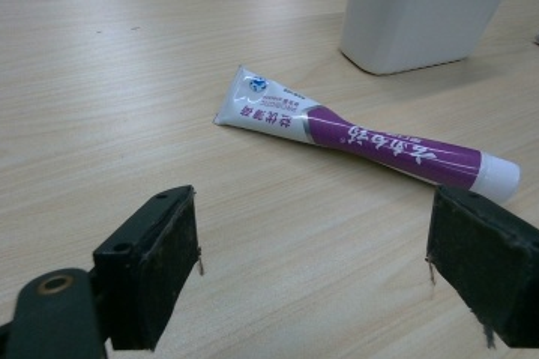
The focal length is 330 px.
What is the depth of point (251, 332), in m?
0.139
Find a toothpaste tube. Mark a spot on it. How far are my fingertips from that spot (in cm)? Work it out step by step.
Where the fingertips would meet: at (316, 202), depth: about 11.4 cm
Toothpaste tube: at (264, 108), depth: about 22.0 cm
Ahead = object depth - fingertip depth = 22.0 - 11.4 = 10.6 cm
Right of the fingertips: about -2.5 cm
Down from the fingertips: about -5.6 cm
Straight-line distance = sqrt(ahead^2 + right^2 + down^2) = sqrt(10.6^2 + (-2.5)^2 + (-5.6)^2) = 12.2 cm
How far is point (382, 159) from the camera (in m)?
0.204
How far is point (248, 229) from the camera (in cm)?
17.6
